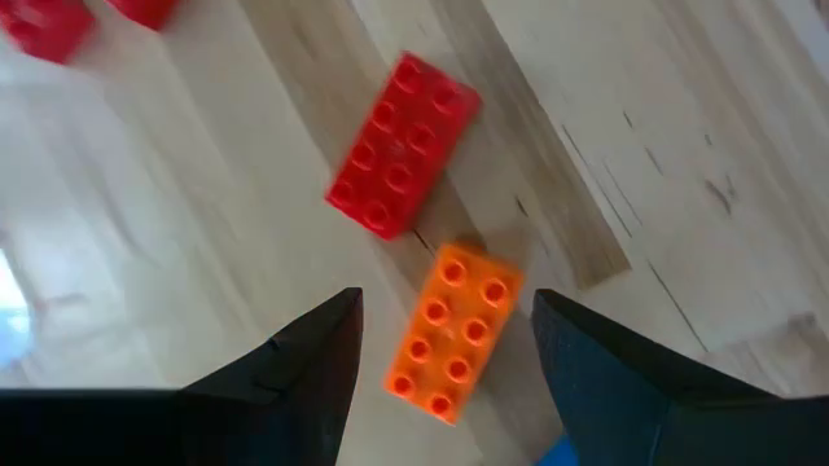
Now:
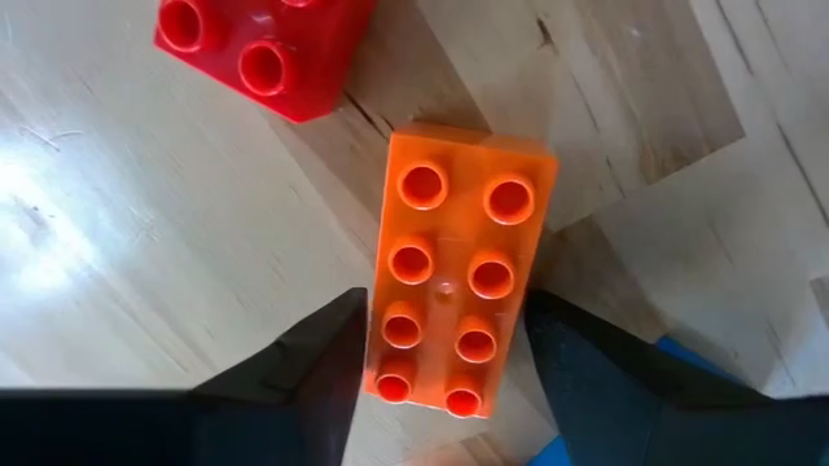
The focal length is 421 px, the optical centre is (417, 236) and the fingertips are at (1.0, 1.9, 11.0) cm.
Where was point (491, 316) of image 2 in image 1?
[470, 355]
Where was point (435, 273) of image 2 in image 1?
[446, 322]
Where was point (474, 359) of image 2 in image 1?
[456, 379]
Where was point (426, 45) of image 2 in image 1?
[458, 208]
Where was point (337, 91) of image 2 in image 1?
[410, 228]
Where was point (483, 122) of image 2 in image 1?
[486, 249]
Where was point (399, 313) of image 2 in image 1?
[421, 340]
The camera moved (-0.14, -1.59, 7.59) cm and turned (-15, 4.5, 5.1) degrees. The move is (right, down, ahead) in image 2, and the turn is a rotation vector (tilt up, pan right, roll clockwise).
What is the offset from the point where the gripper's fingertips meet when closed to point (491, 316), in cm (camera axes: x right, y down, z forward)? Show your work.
Same point in image 1: (470, 355)
Lens distortion: small
Without the rotation = (470, 355) rotated by (15, -4.5, -5.1) degrees = (440, 238)
Disparity in y = 238 − 316 = -78 px
Pixels from centre = 238 − 236 = 2 px
Depth = (focal length × move down − pixels from centre × move ahead) ÷ disparity = (421 × (-1.59) − 2 × 7.59) ÷ (-78) = (-669.39 − 15.18) ÷ (-78) = -684.57 ÷ (-78) = 8.8 cm
Right of the camera = (x − centre x) × depth ÷ focal length = (491 − 417) × 8.8 ÷ 421 = 1.5 cm
Down from the camera = (y − centre y) × depth ÷ focal length = (316 − 236) × 8.8 ÷ 421 = 1.7 cm
Offset = (right, down, depth) − fingertips = (1.5, 1.7, 8.8) − (1.0, 1.9, 11.0) = (0.5, -0.2, -2.2) cm
Between the fingers? yes
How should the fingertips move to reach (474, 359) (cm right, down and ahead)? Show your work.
Same point in image 1: (456, 379)
Lens distortion: small
Without the rotation = (456, 379) rotated by (15, -4.5, -5.1) degrees = (429, 261)
Disparity in y = 261 − 359 = -98 px
Pixels from centre = 261 − 236 = 25 px
Depth = (focal length × move down − pixels from centre × move ahead) ÷ disparity = (421 × (-1.59) − 25 × 7.59) ÷ (-98) = (-669.39 − 189.75) ÷ (-98) = -859.14 ÷ (-98) = 8.8 cm
Right of the camera = (x − centre x) × depth ÷ focal length = (474 − 417) × 8.8 ÷ 421 = 1.2 cm
Down from the camera = (y − centre y) × depth ÷ focal length = (359 − 236) × 8.8 ÷ 421 = 2.6 cm
Offset = (right, down, depth) − fingertips = (1.2, 2.6, 8.8) − (1.0, 1.9, 11.0) = (0.2, 0.7, -2.2) cm
Between the fingers? yes
